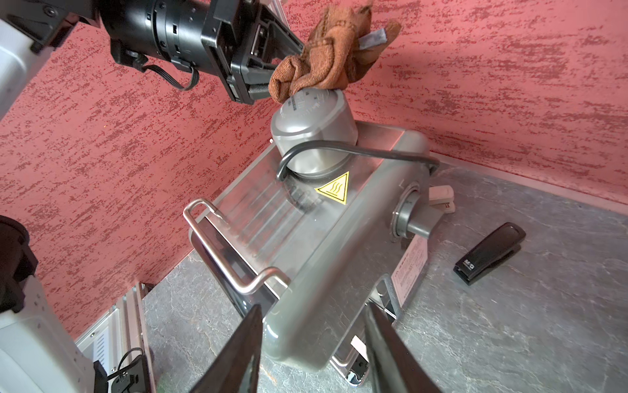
vertical gripper-frame offset to the brown cloth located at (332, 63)? [centimetres]
Answer: up 9.6 cm
How do I reposition the tool tip sideways and up or down so it's aimed at the yellow sticker? [centimetres]
Answer: right 1.9 cm, up 0.7 cm
The brown cloth, left or right of the fingertips, and how much? [centimetres]
Answer: right 1.8 cm
Along the direction of approach, how far does the brown cloth lie ahead of the tips? [centimetres]
Answer: 15.4 cm
